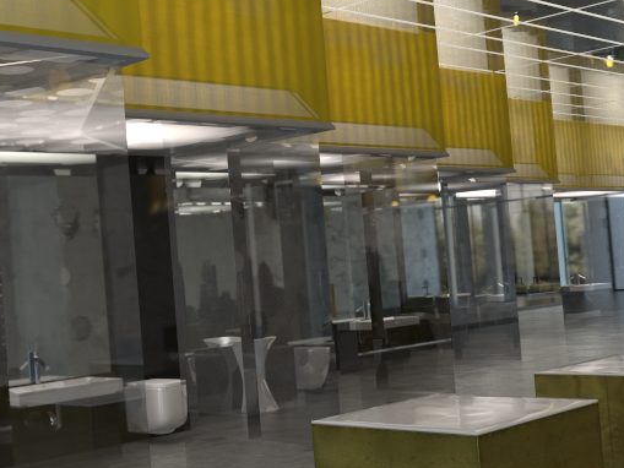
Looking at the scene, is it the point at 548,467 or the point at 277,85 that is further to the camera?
the point at 277,85

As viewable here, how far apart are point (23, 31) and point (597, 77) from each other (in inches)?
748

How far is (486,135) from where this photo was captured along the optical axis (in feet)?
71.2

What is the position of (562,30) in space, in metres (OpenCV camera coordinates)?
(4.14, -3.44, 18.48)

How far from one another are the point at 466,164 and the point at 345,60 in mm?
5933

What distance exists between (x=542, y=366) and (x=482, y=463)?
14.8 meters

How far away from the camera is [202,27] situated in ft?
37.3

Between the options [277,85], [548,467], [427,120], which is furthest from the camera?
[427,120]

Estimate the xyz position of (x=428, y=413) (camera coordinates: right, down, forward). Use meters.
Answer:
(0.76, 1.22, 7.30)

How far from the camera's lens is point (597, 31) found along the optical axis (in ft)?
62.0

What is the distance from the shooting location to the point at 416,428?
6.69m

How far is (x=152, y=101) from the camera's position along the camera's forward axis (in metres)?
10.7

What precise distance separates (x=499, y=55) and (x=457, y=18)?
3670 millimetres

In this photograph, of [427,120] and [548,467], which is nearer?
[548,467]

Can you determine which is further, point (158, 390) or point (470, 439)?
point (158, 390)

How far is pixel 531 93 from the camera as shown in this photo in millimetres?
25629

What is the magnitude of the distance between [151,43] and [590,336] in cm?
1921

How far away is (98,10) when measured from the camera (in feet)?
24.6

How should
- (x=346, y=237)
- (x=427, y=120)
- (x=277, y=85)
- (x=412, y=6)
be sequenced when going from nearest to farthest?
(x=277, y=85), (x=412, y=6), (x=427, y=120), (x=346, y=237)

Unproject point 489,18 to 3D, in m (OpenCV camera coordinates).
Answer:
(2.73, -3.38, 17.05)

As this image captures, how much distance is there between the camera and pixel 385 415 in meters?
7.28

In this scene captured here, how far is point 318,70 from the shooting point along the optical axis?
1282 cm

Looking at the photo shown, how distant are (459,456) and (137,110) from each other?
549 centimetres
